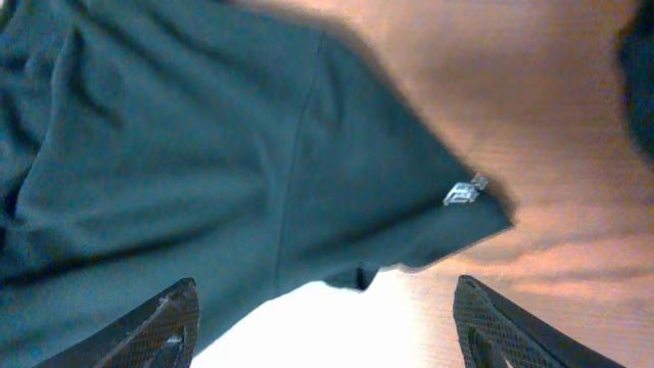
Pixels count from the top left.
1. Which way along the image's horizontal axis does the fabric located at (221, 162) need to go to meet the small white logo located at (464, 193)? Reply with left or right.
right
2. Assess: does a 6 cm forward motion of the gripper leave the fingertips short of the small white logo? Return a boolean.
true
